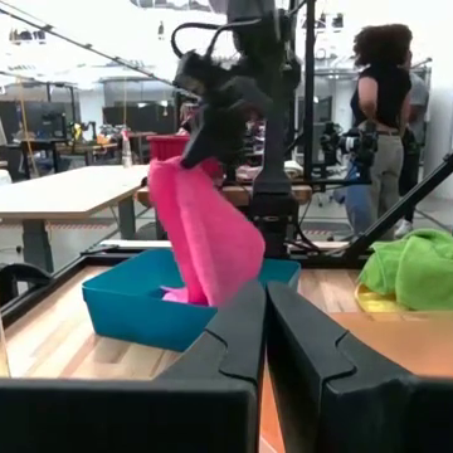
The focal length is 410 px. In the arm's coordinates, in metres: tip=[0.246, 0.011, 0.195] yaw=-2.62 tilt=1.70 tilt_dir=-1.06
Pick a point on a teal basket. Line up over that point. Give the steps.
Teal basket: pixel (140, 306)
Spot straight below the gripper: below the picture
Error right in the picture ≈ -0.119 m
Error up in the picture ≈ 0.339 m
Picture right, in the arm's axes = (cos(yaw), sin(yaw)) = (cos(-2.62), sin(-2.62)) = (-0.867, -0.498)
Picture up, in the arm's axes = (-sin(yaw), cos(yaw)) = (0.498, -0.867)
Move = error right × picture right + error up × picture up = -0.119 × (-0.867, -0.498) + 0.339 × (0.498, -0.867) = (0.272, -0.235) m
New position = tip + move = (0.246, 0.011) + (0.272, -0.235) = (0.518, -0.224) m
Distance to move = √(0.272² + (-0.235)²) = 0.359 m
Lined up to begin with (within 0.02 m)? 0.359 ≥ 0.02, so no
